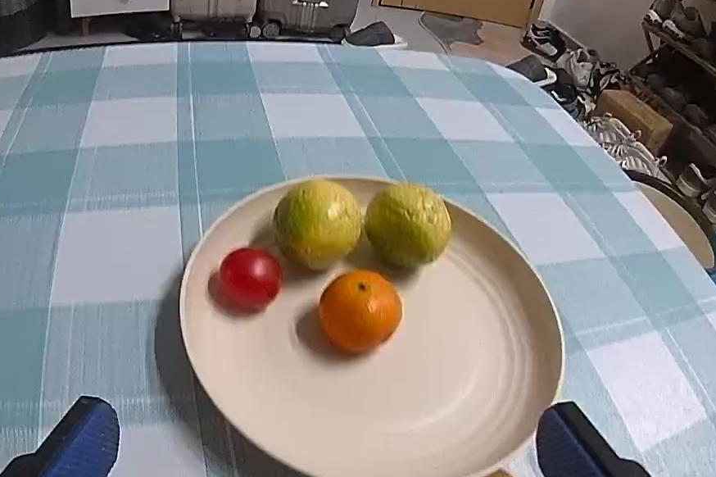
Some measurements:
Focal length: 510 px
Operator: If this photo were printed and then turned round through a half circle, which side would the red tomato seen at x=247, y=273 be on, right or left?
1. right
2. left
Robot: 1
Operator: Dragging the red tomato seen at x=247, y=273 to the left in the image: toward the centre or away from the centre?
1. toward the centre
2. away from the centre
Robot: 2
